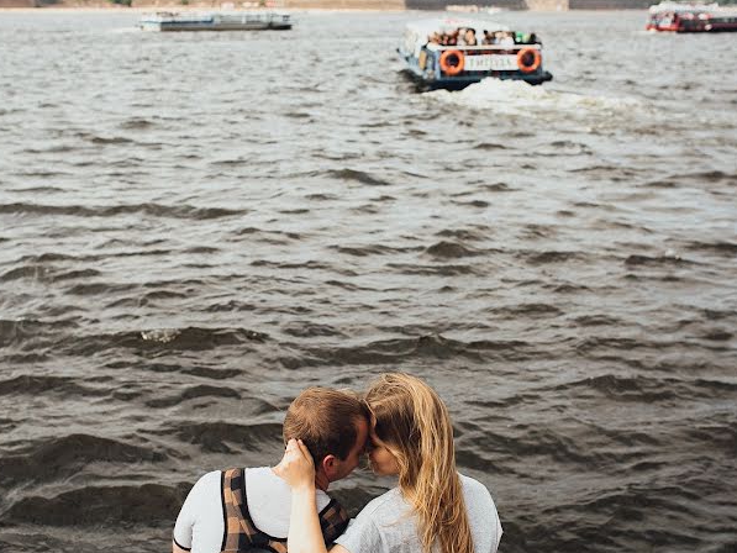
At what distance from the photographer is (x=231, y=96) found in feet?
90.2

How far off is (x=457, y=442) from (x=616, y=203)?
7.34 metres

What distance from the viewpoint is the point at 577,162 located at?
15480mm

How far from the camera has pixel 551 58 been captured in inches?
1750

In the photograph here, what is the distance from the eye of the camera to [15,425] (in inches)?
233

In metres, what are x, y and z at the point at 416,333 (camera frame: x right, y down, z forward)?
(0.38, 0.45, 7.57)

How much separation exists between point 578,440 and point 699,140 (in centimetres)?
1333

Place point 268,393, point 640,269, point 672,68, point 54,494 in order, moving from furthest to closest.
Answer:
point 672,68 → point 640,269 → point 268,393 → point 54,494

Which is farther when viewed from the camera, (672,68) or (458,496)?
(672,68)

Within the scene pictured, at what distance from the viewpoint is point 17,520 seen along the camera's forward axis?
16.0ft

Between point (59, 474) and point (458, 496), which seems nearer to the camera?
point (458, 496)

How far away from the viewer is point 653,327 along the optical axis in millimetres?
7705

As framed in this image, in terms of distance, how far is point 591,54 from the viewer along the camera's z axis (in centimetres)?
4786

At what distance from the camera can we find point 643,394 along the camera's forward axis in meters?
6.48

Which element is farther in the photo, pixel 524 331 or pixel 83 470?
pixel 524 331

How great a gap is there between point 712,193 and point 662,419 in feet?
25.1

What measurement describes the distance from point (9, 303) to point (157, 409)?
2.73 metres

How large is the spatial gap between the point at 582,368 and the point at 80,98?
73.2ft

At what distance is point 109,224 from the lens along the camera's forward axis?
11.2m

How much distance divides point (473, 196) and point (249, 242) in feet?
12.3

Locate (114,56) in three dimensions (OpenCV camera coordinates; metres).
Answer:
(-12.15, -10.53, 45.57)

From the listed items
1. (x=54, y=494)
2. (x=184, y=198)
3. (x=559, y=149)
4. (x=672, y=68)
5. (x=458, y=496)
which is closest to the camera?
(x=458, y=496)

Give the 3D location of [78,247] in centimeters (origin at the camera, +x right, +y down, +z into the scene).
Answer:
(-304, -30, 1003)
